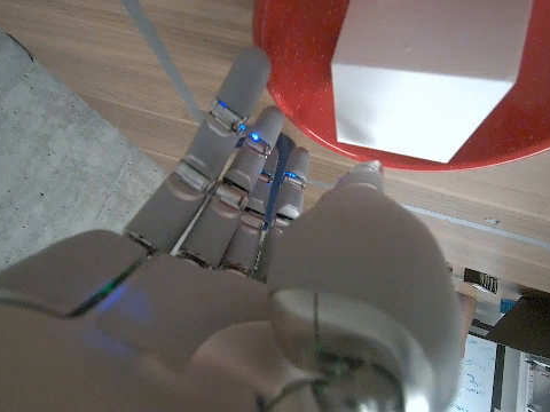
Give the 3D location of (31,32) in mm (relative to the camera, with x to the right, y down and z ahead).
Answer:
(-277, -183, 300)

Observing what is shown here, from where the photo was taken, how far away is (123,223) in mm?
595

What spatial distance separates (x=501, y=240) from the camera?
0.40m

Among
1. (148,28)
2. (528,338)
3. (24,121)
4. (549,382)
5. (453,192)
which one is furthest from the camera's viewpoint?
(549,382)

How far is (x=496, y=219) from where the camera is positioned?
335 mm

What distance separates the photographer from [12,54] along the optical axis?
0.33 metres

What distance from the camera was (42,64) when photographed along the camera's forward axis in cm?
36.1

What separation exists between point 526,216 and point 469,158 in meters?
0.23

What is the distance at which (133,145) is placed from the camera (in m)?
0.57

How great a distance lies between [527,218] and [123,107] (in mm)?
576

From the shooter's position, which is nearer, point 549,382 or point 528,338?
point 528,338

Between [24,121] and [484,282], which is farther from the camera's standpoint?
[484,282]

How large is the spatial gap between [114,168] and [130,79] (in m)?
0.27

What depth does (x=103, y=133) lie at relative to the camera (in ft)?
1.61

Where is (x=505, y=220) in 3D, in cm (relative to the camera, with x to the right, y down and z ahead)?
(30.7, 1.8, 33.0)

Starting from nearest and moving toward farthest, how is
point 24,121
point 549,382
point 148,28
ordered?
point 148,28 → point 24,121 → point 549,382

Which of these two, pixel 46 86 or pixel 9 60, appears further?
pixel 46 86

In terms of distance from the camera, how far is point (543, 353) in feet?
2.20

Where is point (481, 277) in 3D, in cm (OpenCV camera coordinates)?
(64.8, 20.8, 77.5)

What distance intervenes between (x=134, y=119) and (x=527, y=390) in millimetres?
2786

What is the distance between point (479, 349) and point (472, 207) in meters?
2.21

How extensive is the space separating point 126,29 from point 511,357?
2.77m

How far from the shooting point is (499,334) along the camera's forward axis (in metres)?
0.83
